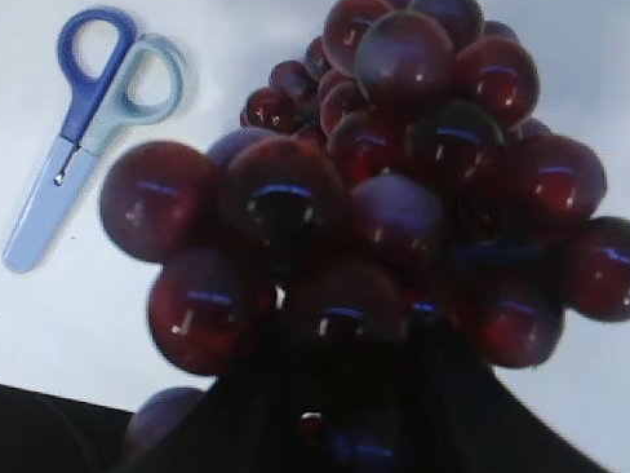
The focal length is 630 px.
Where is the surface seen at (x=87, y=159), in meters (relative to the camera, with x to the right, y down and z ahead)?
(-0.084, -0.029, 0.239)

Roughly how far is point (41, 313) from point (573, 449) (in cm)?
23.7

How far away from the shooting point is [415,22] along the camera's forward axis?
0.357ft

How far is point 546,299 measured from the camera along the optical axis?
9.9 cm

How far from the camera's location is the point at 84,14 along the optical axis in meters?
0.216

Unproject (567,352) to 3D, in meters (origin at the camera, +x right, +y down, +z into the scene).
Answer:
(0.103, 0.047, 0.256)

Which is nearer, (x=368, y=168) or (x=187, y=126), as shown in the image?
(x=368, y=168)

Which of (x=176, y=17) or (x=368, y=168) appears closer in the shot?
(x=368, y=168)

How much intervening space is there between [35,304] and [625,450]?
0.251m

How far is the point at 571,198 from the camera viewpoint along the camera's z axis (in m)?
0.096

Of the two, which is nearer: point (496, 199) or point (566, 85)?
point (496, 199)

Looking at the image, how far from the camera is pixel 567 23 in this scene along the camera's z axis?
0.206 meters

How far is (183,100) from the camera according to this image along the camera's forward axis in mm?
228

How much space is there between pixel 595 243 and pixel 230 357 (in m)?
0.057

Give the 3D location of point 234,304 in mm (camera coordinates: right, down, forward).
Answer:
(-11, 9, 86)

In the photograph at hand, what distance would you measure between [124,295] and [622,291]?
207mm

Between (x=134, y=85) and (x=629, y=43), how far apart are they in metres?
0.172

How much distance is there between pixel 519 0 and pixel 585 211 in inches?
5.21

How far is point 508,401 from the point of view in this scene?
3.36 inches

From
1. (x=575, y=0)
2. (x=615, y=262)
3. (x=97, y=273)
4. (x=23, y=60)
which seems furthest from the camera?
(x=97, y=273)

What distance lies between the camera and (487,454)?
7.3 cm

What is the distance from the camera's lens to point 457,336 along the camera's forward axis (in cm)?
10.4

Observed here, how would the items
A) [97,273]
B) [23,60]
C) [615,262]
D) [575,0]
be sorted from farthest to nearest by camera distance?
1. [97,273]
2. [23,60]
3. [575,0]
4. [615,262]
